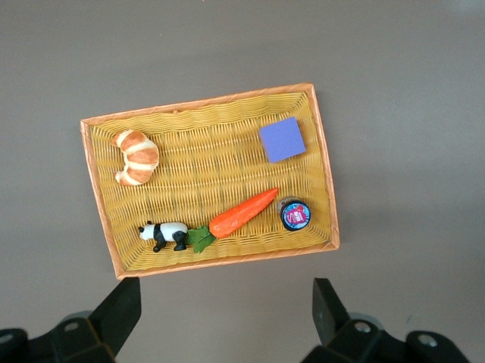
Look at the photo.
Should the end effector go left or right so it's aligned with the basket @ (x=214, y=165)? left
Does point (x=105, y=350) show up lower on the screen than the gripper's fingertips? yes
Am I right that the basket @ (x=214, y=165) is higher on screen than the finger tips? yes
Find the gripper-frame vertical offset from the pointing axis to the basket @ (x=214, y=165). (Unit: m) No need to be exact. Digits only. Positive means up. 0.06
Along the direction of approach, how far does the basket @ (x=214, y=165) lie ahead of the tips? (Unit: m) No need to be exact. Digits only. 0.39
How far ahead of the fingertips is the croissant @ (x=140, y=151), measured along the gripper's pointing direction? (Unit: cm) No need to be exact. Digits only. 34
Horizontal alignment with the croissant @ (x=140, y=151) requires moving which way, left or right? left
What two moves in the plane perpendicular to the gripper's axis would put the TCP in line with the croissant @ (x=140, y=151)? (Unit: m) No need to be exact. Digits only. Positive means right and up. [-0.17, 0.09]
